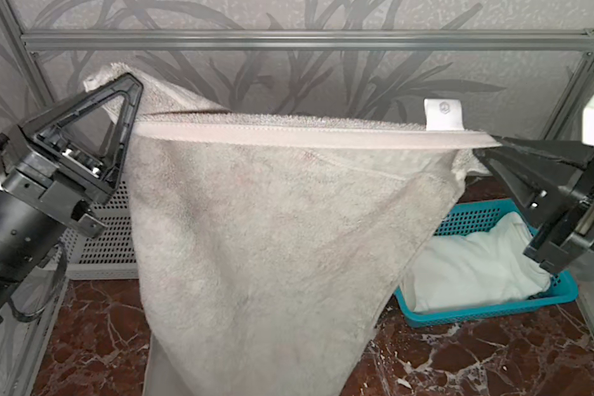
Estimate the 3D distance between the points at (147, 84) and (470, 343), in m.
0.85
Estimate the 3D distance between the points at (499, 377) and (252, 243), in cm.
65.3
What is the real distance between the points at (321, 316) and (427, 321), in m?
0.40
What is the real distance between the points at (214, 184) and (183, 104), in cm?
11.4
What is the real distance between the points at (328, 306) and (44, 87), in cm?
83.8
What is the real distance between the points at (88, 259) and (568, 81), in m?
1.18
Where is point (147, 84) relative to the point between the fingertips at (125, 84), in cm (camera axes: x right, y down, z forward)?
1.5, -0.1, 0.3
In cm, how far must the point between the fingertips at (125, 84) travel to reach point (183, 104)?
4.3
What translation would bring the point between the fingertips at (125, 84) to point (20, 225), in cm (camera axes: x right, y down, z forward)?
-5.5, 9.9, -3.4
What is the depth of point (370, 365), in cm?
91.7
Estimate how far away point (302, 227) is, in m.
0.49
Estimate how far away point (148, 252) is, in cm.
44.7
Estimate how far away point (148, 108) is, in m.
0.34
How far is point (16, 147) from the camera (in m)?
0.28
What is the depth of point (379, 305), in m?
0.58
